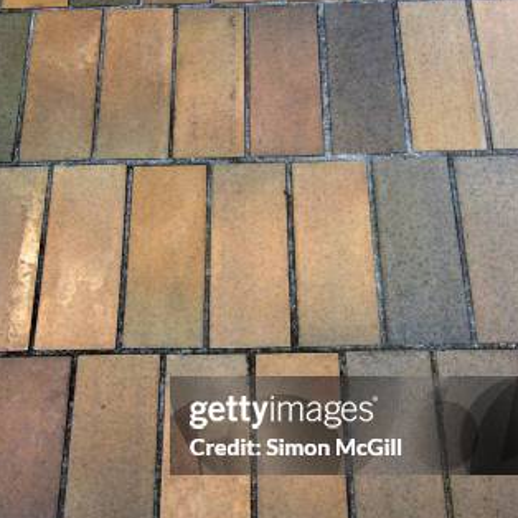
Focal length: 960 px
- point-to-point distance the tan brick seen at 167,258–the orange brick seen at 249,258: 0.097 metres.
- the orange brick seen at 249,258 distance from lens: 1.121 metres.
- straight-line distance point 302,457 to point 446,75: 0.518 metres.
- camera-to-tan brick seen at 167,258 distance: 1.123 metres.
- camera-to-point 466,225 distance: 1.135 metres.
- estimated depth of point 446,75: 1.212 metres.
- distance from point 141,348 to point 466,225: 0.408 metres.
- measured depth of point 141,348: 1.083 metres.
